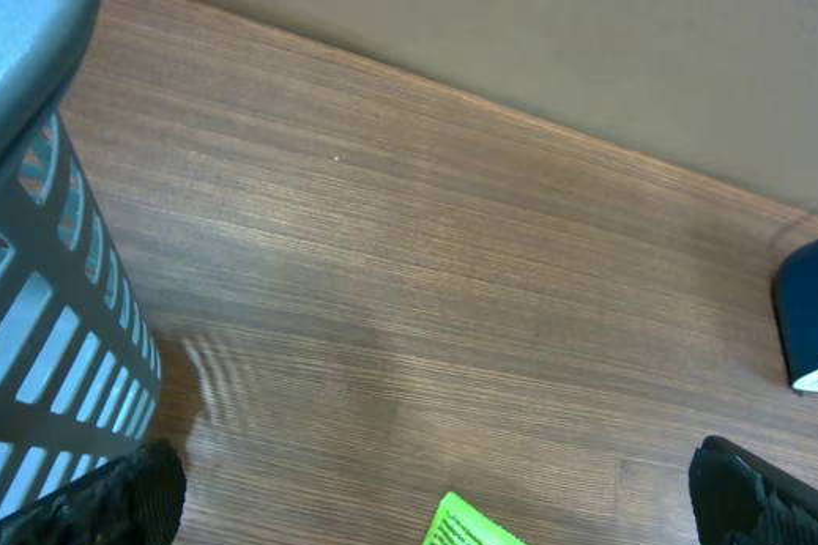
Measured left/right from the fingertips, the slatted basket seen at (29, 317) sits 103 mm left.
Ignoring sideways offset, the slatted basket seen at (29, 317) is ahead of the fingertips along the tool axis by 40 mm.
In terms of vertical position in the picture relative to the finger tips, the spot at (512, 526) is further down.
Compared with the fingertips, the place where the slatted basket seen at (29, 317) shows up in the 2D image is higher.
